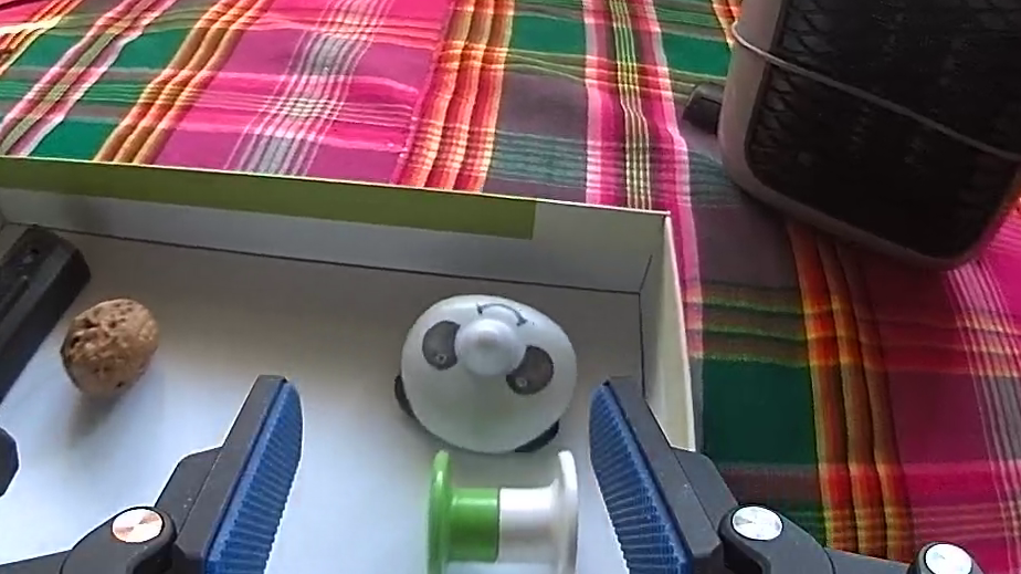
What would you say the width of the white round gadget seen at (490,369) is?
~44 mm
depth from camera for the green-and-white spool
~130 mm
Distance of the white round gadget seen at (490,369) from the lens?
~163 mm
